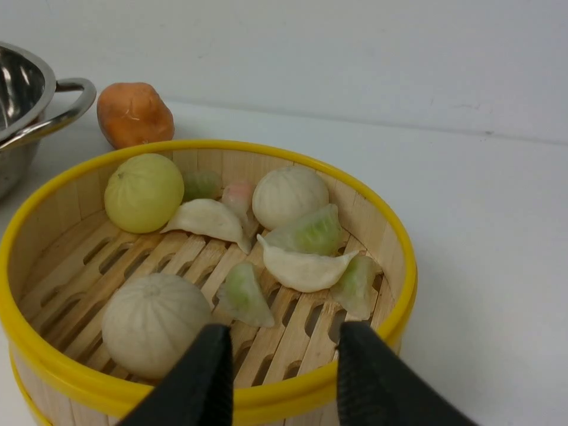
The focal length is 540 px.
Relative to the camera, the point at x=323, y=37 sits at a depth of 0.55 metres.
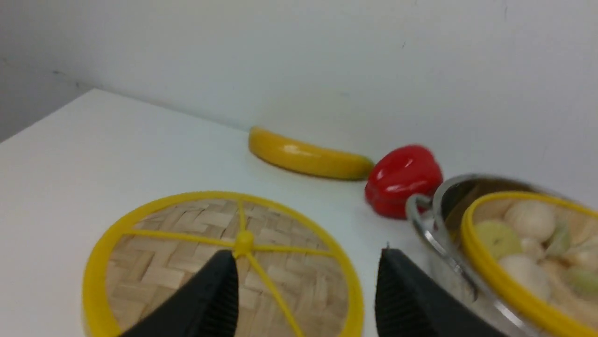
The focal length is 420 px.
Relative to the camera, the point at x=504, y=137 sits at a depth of 0.55 metres.
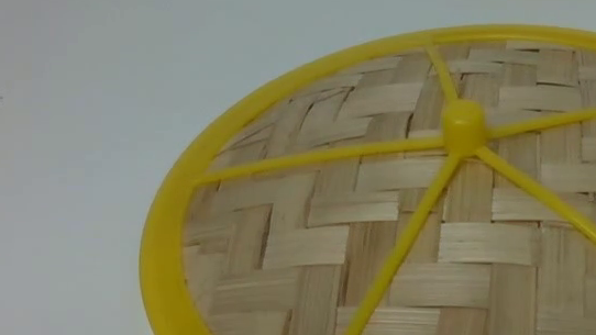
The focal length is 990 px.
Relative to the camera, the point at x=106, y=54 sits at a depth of 0.44 metres.
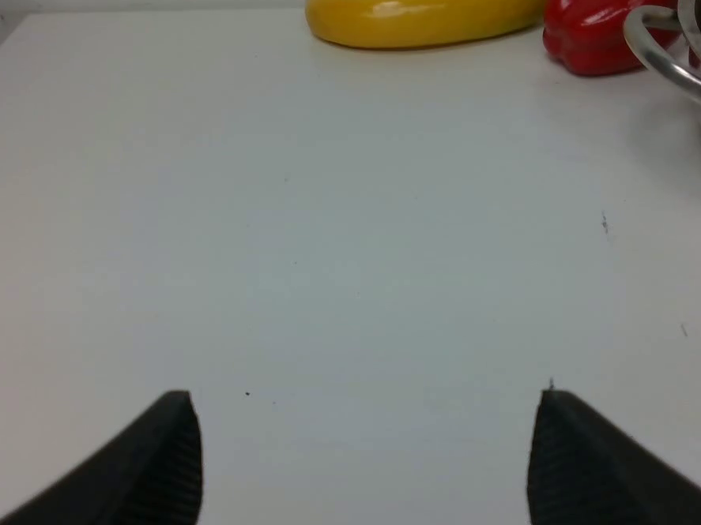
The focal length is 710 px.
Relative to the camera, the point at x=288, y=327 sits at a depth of 0.30 metres.
